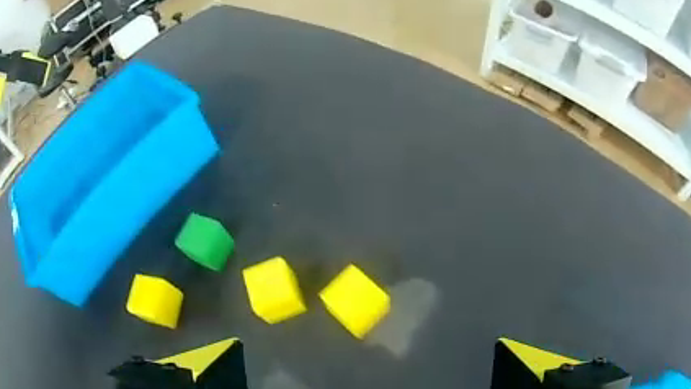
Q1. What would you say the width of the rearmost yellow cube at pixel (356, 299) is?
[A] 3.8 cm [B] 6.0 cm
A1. [A]

